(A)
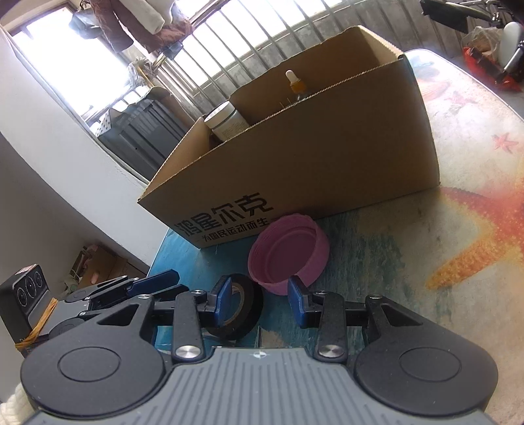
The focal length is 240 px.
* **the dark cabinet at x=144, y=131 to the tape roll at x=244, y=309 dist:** 1197 millimeters
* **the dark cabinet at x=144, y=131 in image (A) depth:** 1092 millimeters
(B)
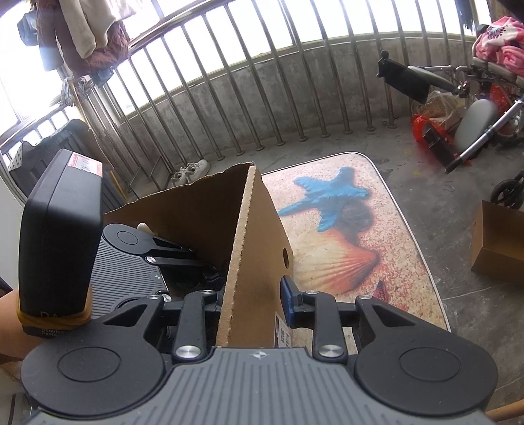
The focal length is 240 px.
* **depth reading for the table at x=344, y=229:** 251 millimeters
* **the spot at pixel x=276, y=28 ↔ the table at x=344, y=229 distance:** 1298 millimeters
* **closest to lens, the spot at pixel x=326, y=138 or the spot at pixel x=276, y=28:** the spot at pixel x=276, y=28
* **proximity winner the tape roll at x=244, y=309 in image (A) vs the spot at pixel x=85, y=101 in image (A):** the tape roll at x=244, y=309 in image (A)
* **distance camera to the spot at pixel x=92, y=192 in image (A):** 807 millimeters
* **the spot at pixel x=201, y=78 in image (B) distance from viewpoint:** 1277 millimeters
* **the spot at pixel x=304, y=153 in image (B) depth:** 1329 millimeters
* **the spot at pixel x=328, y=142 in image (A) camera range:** 162 millimeters
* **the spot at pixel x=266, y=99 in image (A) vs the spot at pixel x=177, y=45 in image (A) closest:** the spot at pixel x=266, y=99 in image (A)
